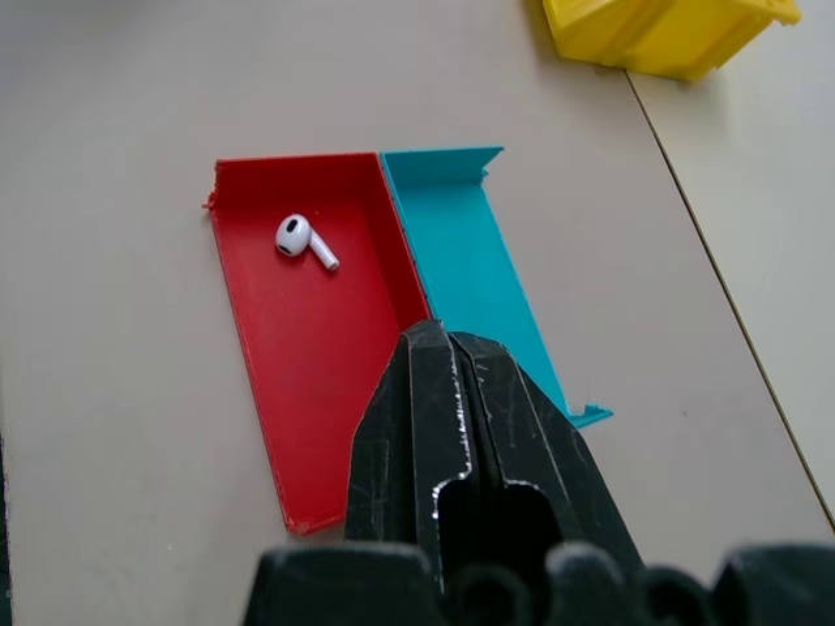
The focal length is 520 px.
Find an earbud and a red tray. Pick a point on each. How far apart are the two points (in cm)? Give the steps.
Earbud: pixel (294, 235), depth: about 22.8 cm
Red tray: pixel (317, 329), depth: about 22.8 cm
Gap in the image plane: about 4.3 cm
Depth gap = 22.8 - 22.8 = 0.0 cm
Straight-line distance = sqrt(gap in the image plane^2 + depth gap^2) = sqrt(4.3^2 + 0.0^2) = 4.3 cm
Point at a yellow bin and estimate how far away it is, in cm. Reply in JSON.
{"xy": [680, 39], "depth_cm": 36.2}
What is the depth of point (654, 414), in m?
0.28
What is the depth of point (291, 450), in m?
0.20
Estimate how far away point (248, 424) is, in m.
0.21
